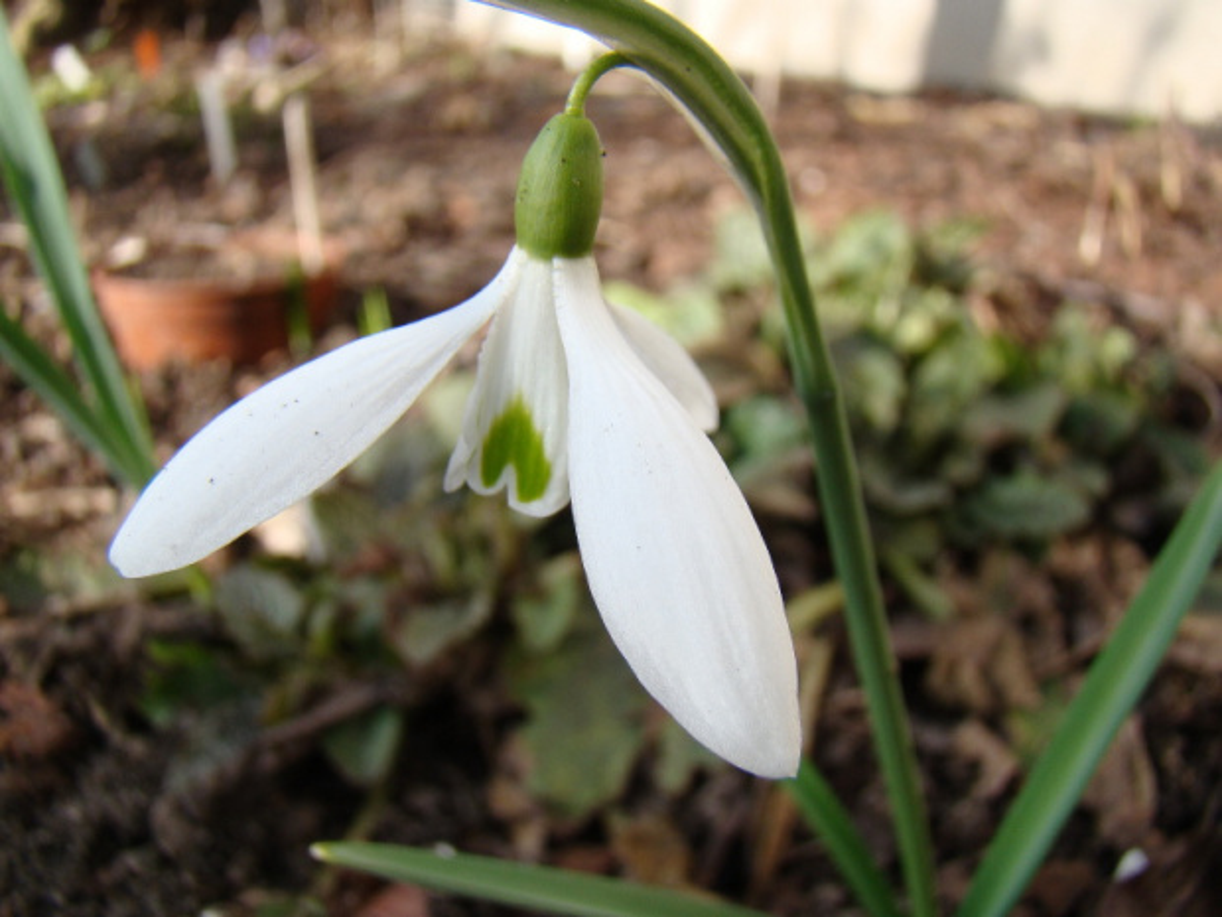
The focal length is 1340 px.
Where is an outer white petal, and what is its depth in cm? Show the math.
Pixel: (675, 549)
Edges: (560, 265), (765, 774)
Span in the image = sqrt((765 - 560)**2 + (774 - 265)**2) = 549 px
Real span ~ 2.5 cm
Depth = focal length * real span / span in the image = 1340 * 2.5 / 549 = 6.1 cm
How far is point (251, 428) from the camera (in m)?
0.065
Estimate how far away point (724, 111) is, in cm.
6.9
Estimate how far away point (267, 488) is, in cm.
6.4
